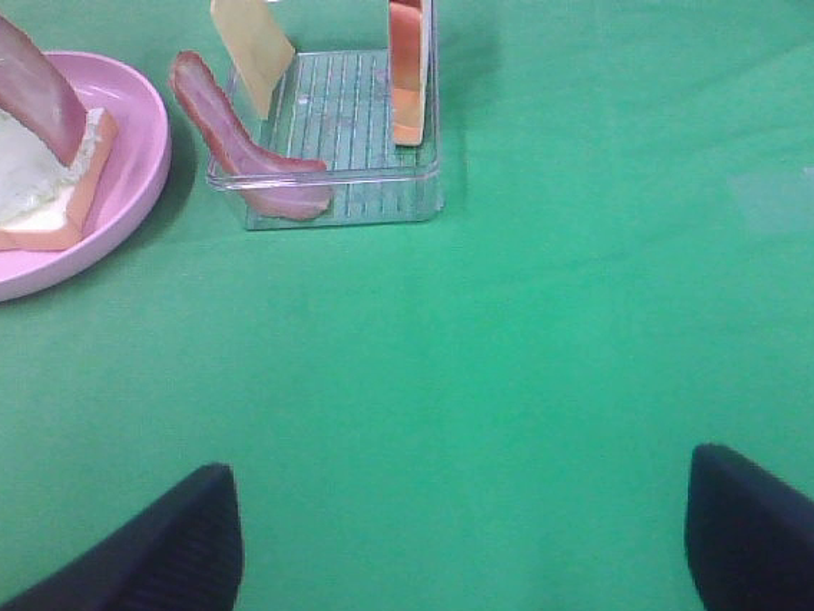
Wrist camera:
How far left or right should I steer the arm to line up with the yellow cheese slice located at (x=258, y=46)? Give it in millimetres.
118mm to the left to line up with the yellow cheese slice located at (x=258, y=46).

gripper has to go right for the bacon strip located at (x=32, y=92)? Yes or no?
no

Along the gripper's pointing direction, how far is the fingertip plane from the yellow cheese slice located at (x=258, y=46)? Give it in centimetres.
The yellow cheese slice located at (x=258, y=46) is 41.1cm ahead.

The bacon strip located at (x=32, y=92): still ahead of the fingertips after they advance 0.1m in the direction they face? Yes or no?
yes

